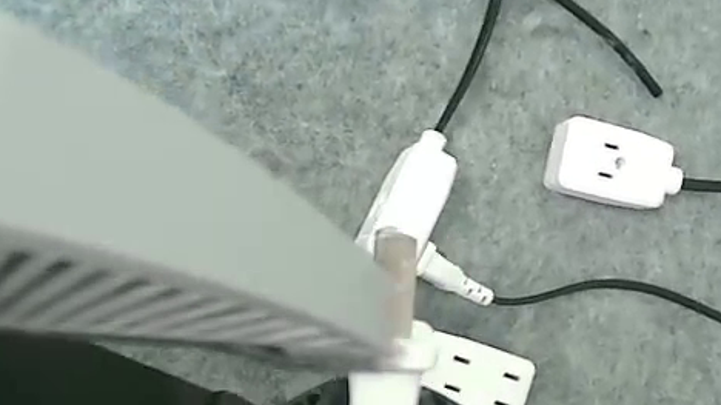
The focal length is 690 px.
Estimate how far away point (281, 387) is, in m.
0.28
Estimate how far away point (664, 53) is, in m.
0.31
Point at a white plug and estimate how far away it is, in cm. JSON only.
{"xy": [603, 164], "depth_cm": 28.8}
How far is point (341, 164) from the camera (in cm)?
28.4
